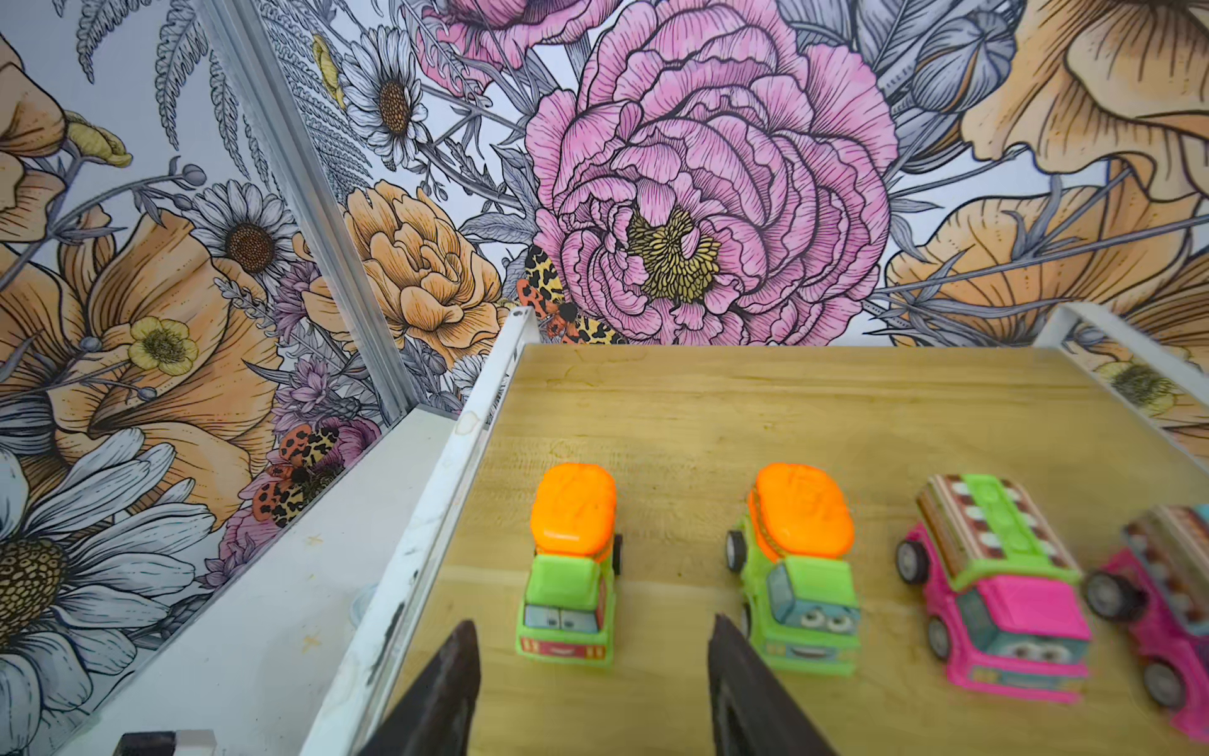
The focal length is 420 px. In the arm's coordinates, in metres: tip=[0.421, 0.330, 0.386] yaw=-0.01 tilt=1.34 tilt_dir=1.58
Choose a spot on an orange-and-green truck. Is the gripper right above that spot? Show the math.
Orange-and-green truck: at (564, 618)
Going straight down, the gripper lands at: (599, 707)
Error right in the image ≈ -0.008 m
Error up in the image ≈ 0.013 m
Image right, in the arm's axes = (cos(yaw), sin(yaw)) = (cos(-0.01), sin(-0.01)) = (1.000, -0.010)
Image up, in the arm's axes = (-sin(yaw), cos(yaw)) = (0.010, 1.000)
Move = error right * image right + error up * image up = -0.008 * (1.000, -0.010) + 0.013 * (0.010, 1.000) = (-0.008, 0.013) m
Target = tip + move = (0.421, 0.330) + (-0.008, 0.013) = (0.413, 0.343) m
Length of the move = sqrt((-0.008)^2 + 0.013^2) = 0.015 m
Lined up (within 0.02 m)? 0.015 < 0.02, so yes
